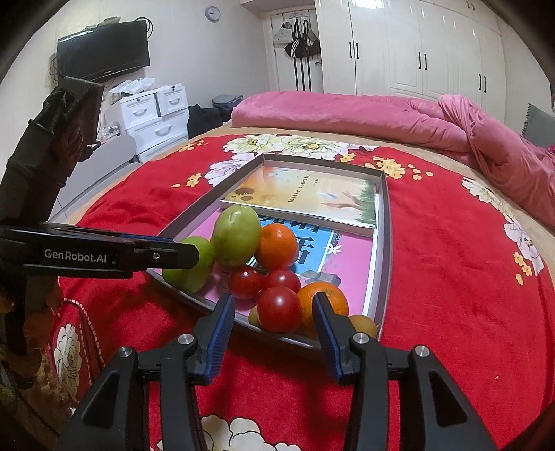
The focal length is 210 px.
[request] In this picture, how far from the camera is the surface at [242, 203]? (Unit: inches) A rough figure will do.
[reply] Around 11 in.
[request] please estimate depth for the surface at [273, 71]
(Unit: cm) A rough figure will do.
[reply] Around 257 cm.
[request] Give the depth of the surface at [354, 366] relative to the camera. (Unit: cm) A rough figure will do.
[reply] Around 6 cm.
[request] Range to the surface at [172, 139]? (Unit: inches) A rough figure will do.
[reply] Around 51 in.
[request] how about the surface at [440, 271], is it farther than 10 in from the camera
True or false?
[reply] False.
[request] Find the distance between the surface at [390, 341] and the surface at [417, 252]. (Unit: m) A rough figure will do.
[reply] Around 0.11 m.
